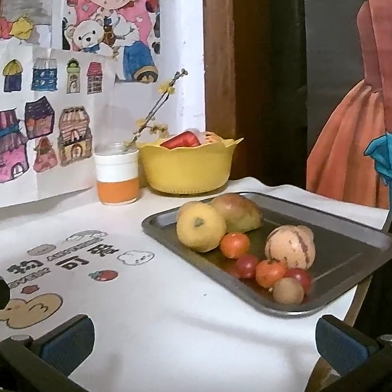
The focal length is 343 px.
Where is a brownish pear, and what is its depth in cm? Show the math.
Position in the image: (240, 211)
Edge pixels: (225, 193), (250, 230)
Span in the image = √((250 - 225)² + (230 - 193)²) = 45 px
Real span ≈ 5.6 cm
Depth = focal length · real span / span in the image = 343 · 5.6 / 45 = 42.7 cm
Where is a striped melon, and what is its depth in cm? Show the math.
Position in the image: (291, 246)
Edge pixels: (265, 242), (315, 249)
Span in the image = √((315 - 265)² + (249 - 242)²) = 50 px
Real span ≈ 5.1 cm
Depth = focal length · real span / span in the image = 343 · 5.1 / 50 = 35.0 cm
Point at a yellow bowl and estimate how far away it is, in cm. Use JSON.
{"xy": [184, 168], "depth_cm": 61.4}
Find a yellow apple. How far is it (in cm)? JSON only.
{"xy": [201, 225], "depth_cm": 36.7}
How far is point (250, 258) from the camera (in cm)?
33.7
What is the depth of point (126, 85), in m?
0.650
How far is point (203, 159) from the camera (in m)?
0.611
